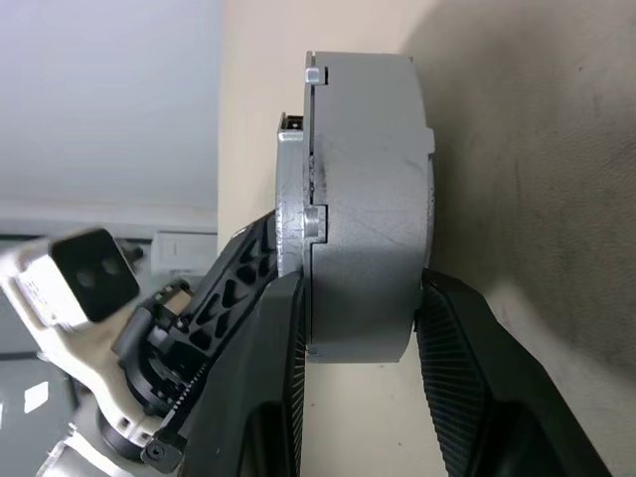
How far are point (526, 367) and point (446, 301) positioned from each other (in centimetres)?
1.7

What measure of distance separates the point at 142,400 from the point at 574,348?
16.1 cm

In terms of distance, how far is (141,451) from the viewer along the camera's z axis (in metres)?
0.173

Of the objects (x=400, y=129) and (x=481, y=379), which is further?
(x=400, y=129)

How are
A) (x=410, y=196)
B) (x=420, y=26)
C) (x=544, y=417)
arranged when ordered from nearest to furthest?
(x=544, y=417) → (x=410, y=196) → (x=420, y=26)

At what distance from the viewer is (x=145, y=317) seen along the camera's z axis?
0.525 ft

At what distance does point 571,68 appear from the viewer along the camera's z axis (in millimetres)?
82

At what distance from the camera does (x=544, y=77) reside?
8.8cm

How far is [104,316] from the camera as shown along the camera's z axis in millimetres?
164

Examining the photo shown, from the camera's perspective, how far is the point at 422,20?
0.129 meters

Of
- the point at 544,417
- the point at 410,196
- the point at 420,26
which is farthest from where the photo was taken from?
the point at 420,26

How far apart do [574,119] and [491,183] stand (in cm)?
2.5

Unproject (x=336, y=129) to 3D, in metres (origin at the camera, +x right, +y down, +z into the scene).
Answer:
(0.005, -0.025, 0.088)

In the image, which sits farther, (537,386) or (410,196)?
(410,196)

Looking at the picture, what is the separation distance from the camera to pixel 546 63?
0.288ft

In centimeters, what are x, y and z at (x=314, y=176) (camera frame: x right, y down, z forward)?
(0.0, -1.4, 8.7)

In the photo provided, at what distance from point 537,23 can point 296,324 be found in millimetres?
87

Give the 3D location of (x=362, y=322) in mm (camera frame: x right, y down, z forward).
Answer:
(11, 19, 92)

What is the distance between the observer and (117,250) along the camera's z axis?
0.175 metres

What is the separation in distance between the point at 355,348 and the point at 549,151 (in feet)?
0.208

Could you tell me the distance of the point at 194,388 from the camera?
0.159 metres

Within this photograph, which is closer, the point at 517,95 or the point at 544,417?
the point at 544,417
